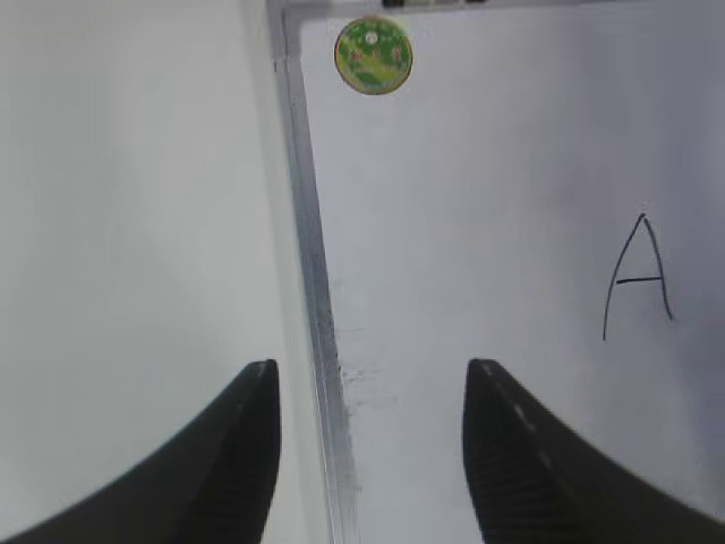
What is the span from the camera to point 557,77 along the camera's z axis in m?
0.400

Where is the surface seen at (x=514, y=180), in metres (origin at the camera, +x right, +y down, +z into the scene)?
(0.106, -0.051, 0.391)

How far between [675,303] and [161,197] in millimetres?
362

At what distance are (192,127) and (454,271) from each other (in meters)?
0.200

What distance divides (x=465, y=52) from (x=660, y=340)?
0.245 meters

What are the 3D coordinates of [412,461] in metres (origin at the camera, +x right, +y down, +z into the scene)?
(0.033, 0.136, 0.367)

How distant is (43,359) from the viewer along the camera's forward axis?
1.135 feet

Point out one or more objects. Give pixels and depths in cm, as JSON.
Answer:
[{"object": "sticker", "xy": [374, 52], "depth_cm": 38.4}]

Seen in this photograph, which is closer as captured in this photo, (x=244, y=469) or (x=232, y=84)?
(x=244, y=469)

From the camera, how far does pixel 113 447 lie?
13.65 inches

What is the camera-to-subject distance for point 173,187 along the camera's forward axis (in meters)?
0.364

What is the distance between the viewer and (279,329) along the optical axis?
14.38 inches

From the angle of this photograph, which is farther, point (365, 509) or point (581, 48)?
point (581, 48)

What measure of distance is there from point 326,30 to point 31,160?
0.208 metres

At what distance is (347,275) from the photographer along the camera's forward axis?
37.1cm

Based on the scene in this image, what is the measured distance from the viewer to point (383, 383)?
0.369 m

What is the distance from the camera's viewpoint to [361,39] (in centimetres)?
38.3

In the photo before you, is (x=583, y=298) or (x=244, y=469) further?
(x=583, y=298)
